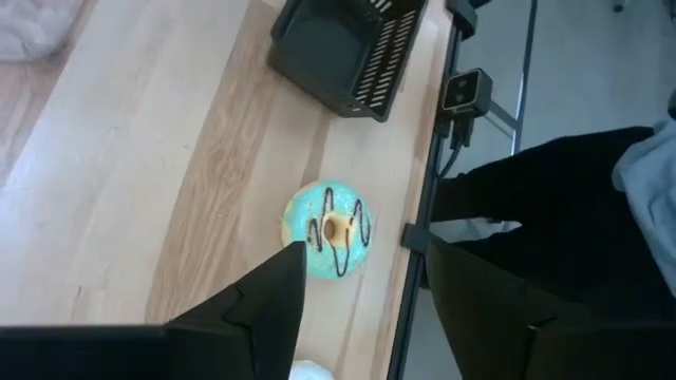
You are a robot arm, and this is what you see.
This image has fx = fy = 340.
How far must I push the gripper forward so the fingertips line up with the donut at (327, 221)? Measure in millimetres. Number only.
168
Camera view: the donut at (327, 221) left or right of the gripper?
left
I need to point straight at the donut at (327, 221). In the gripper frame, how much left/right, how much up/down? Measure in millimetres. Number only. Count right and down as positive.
-21, 66
